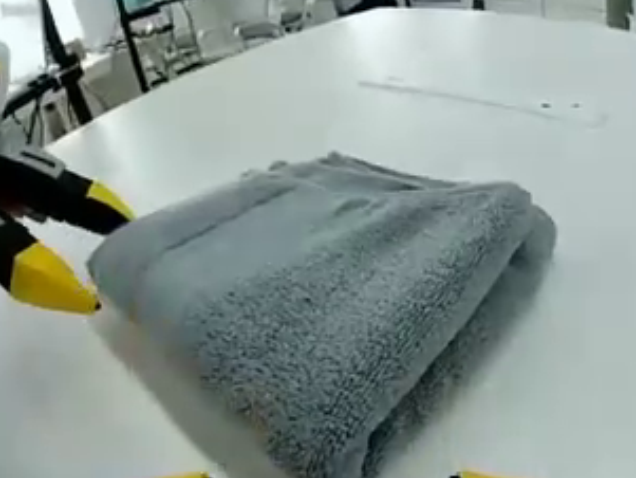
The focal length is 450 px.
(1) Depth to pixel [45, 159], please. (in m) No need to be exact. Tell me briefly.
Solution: About 0.26m from the camera.
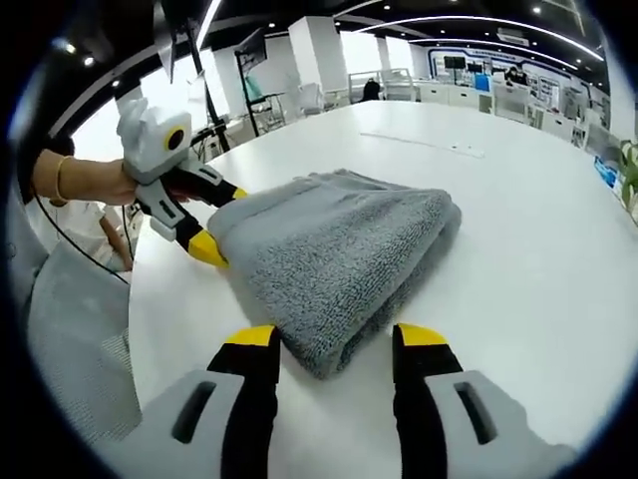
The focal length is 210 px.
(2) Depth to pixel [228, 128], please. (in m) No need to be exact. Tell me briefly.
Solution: About 1.83m from the camera.
